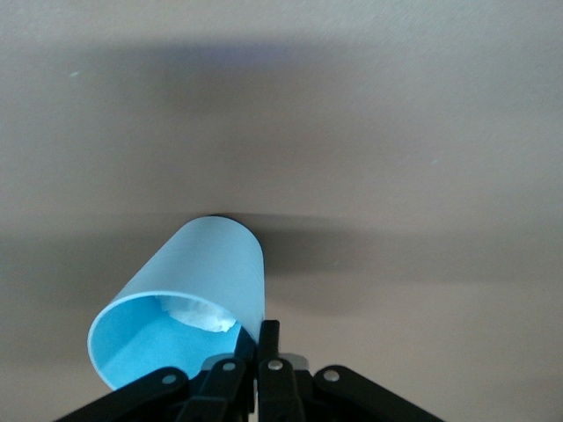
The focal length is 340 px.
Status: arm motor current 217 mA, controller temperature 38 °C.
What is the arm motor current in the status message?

217 mA

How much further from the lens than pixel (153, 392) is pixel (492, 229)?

approx. 9.0 cm

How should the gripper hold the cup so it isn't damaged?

Gently, without squeezing hard

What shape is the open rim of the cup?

The rim is round.

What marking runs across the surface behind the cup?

Dark, blurry shadow bands

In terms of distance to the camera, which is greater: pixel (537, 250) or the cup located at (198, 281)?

pixel (537, 250)

